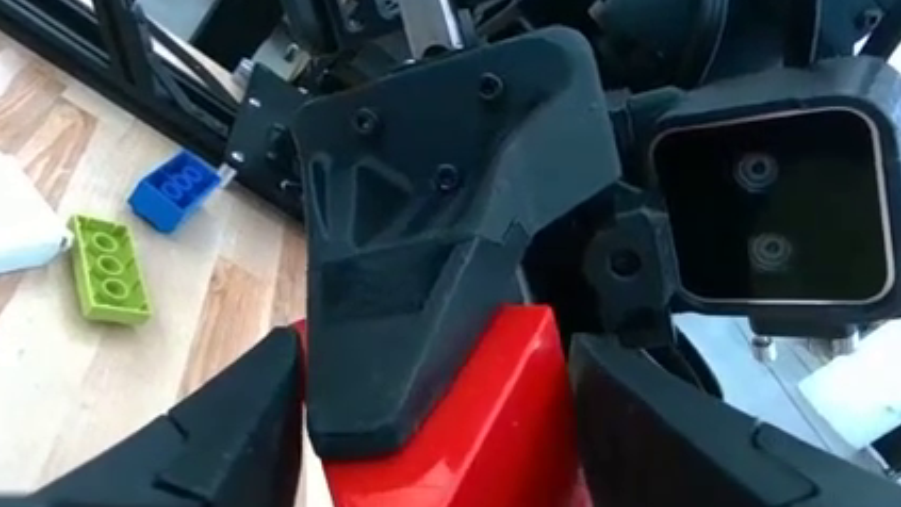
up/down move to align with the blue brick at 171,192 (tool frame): Down by 6.5 centimetres.
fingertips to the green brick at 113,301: 26.6 centimetres.
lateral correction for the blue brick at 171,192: Left.
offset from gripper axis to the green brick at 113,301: Left by 13.7 centimetres and down by 9.0 centimetres.
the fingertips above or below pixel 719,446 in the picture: Above.
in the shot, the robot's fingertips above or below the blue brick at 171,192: Below.
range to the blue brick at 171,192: 42.1 centimetres.
